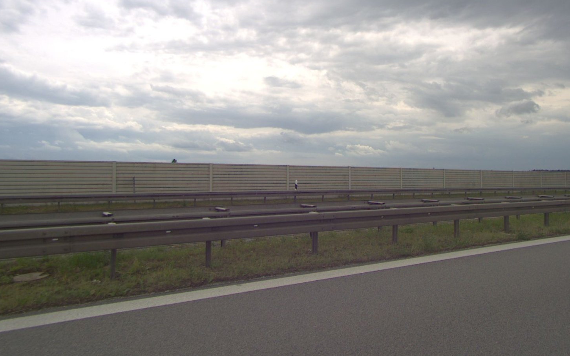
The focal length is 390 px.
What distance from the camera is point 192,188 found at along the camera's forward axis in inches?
812

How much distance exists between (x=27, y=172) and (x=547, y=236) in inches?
747

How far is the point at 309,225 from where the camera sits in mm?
6369

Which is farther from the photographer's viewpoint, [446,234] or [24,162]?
[24,162]

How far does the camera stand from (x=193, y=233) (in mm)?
5246

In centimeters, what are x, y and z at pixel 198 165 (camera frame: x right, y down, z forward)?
(-472, -67, 2077)

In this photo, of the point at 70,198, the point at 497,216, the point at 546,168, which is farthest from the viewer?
the point at 546,168

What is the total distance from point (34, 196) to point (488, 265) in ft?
53.1

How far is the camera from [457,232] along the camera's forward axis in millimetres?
8816

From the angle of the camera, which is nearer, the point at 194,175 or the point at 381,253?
the point at 381,253

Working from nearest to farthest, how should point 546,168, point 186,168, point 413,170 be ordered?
point 186,168 → point 413,170 → point 546,168

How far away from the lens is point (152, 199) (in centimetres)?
1944

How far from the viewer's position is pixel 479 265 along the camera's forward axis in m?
6.07

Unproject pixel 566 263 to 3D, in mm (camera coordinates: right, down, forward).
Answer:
(4434, 1295, 6334)

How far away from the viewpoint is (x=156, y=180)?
19.6 meters

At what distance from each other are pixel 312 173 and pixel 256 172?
399cm

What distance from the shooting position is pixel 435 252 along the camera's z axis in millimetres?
6885

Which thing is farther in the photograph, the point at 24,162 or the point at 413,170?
the point at 413,170

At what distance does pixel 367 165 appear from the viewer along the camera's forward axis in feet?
90.0

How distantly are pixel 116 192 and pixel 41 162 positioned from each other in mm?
3664

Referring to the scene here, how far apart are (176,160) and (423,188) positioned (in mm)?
17528

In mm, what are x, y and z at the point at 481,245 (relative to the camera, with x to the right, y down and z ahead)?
(3765, 1234, 7603)

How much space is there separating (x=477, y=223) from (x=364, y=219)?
4.80 meters
